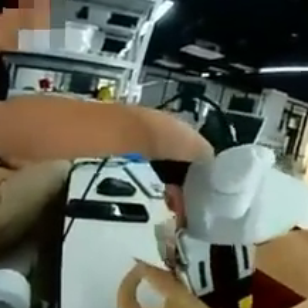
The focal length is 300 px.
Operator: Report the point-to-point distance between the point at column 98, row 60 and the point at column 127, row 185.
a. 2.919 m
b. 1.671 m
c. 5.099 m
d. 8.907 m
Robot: b
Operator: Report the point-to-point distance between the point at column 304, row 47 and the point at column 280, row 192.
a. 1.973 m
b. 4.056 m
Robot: b
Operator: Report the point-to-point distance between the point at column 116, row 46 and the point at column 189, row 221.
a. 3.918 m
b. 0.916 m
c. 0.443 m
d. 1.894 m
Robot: a
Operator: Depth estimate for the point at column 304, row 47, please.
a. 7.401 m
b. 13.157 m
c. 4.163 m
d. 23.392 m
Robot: c
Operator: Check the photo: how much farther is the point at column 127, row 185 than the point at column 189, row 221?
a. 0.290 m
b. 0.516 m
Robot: b
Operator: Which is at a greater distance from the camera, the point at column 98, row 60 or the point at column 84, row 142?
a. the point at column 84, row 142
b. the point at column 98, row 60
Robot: b
